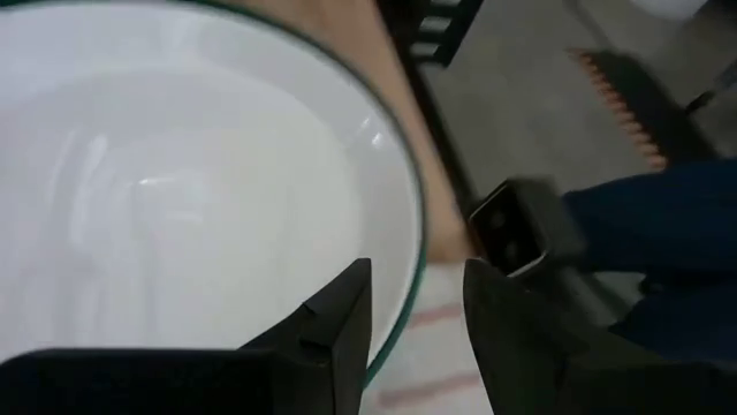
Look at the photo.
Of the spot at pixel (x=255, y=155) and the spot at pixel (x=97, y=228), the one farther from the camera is the spot at pixel (x=255, y=155).
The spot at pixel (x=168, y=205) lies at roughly 184 mm from the camera.
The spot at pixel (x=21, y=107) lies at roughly 178 mm from the camera.
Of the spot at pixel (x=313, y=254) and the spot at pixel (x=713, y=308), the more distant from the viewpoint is the spot at pixel (x=713, y=308).
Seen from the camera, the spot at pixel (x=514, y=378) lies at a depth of 72 mm.
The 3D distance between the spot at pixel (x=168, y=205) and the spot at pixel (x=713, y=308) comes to 690 mm.
